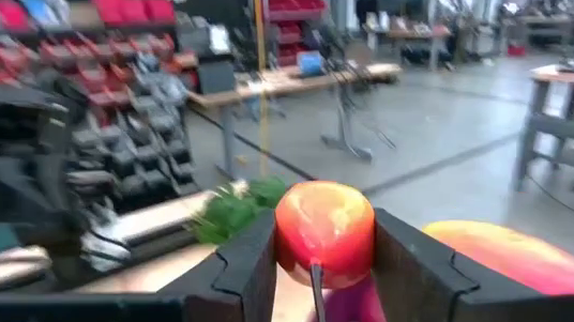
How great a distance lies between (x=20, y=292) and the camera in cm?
51.8

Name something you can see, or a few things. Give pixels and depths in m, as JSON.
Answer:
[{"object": "small orange-red fruit", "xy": [325, 232], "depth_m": 0.088}]

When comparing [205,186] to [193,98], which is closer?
[193,98]

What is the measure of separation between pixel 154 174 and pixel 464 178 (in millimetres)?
2250

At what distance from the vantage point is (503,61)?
6.165 m

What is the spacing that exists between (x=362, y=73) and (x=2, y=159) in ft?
9.336

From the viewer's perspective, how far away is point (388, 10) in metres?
5.781

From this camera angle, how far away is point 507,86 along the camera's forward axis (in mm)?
5354

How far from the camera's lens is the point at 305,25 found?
4894 millimetres

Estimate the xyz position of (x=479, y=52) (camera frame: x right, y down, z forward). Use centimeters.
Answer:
(329.8, -185.5, 593.8)

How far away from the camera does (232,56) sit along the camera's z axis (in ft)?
7.448

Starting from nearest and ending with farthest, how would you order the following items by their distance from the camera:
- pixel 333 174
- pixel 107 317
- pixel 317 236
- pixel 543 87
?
pixel 107 317 < pixel 317 236 < pixel 543 87 < pixel 333 174

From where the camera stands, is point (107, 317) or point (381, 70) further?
point (381, 70)

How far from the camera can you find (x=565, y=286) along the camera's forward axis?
16.0 cm

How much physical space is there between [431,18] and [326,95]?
2.360m

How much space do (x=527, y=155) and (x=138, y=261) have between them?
266.2cm

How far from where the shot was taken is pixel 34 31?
1.843m

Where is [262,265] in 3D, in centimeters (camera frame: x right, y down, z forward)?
(-0.5, 2.3, 7.5)
